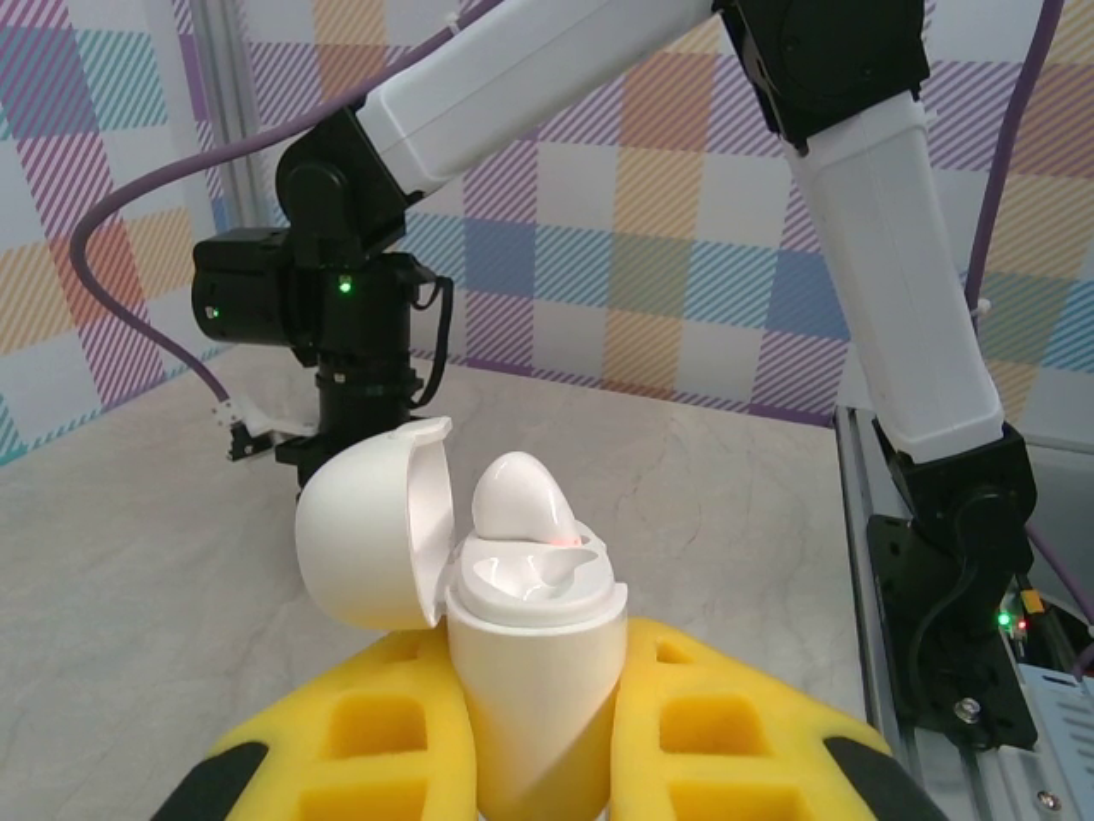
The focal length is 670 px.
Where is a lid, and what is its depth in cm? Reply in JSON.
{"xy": [373, 512], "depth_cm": 6.7}
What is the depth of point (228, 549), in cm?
49.6
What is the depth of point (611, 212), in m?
0.73
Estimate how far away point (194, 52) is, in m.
0.75
